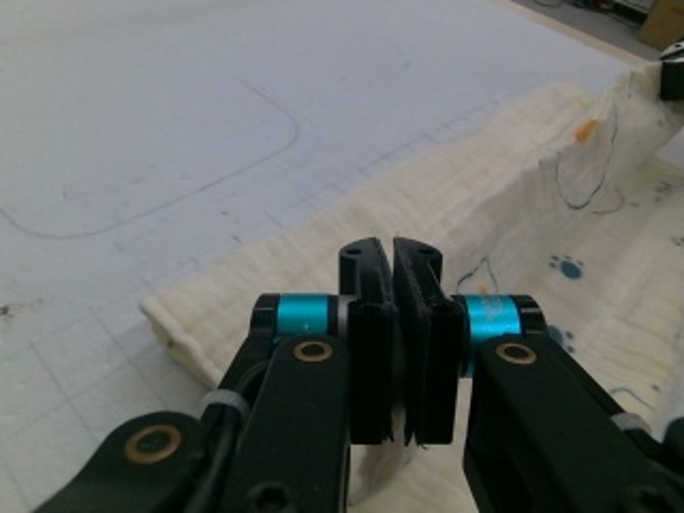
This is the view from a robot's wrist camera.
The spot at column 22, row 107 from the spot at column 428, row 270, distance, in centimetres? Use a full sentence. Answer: As the crow flies, the spot at column 22, row 107 to the spot at column 428, row 270 is 23.1 centimetres.
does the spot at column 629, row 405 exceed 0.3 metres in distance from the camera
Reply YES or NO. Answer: NO
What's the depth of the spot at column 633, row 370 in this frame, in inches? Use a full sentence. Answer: In camera coordinates, the spot at column 633, row 370 has a depth of 7.0 inches.
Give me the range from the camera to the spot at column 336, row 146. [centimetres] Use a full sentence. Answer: Looking through the camera, the spot at column 336, row 146 is about 24.6 centimetres away.
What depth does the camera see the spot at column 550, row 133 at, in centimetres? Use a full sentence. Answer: The z-distance from the camera to the spot at column 550, row 133 is 26.9 centimetres.
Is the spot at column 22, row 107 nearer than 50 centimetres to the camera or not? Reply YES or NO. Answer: YES
